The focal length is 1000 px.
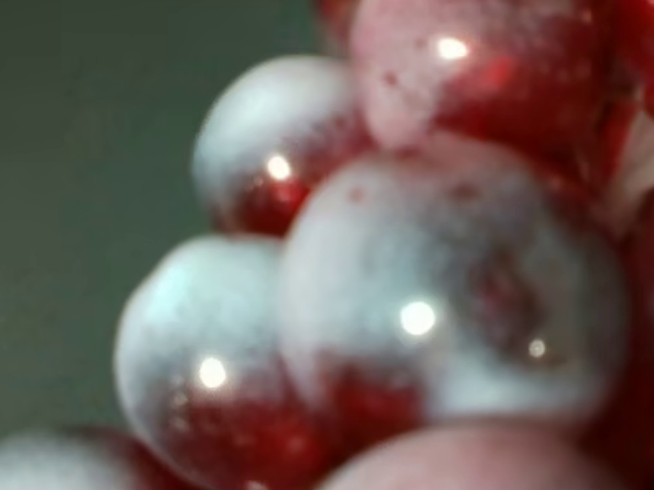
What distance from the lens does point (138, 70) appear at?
34.6 centimetres

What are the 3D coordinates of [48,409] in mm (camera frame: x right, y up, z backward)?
(-92, -55, -343)

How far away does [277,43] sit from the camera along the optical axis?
346 millimetres

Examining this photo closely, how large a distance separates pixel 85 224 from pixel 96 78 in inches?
1.94

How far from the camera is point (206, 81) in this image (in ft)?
1.13

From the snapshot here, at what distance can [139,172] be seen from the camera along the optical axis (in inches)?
13.57

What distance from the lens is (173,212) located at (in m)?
0.34

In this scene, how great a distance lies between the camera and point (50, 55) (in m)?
0.34

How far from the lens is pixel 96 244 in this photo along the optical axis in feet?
1.13

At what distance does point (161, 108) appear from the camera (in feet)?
1.13

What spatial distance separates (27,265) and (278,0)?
123mm

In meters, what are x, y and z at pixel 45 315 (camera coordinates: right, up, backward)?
(-0.094, -0.023, -0.343)

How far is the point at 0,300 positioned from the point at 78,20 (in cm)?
9.7

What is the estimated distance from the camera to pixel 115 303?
0.34m

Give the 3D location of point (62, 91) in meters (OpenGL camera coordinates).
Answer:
(-0.089, 0.052, -0.345)
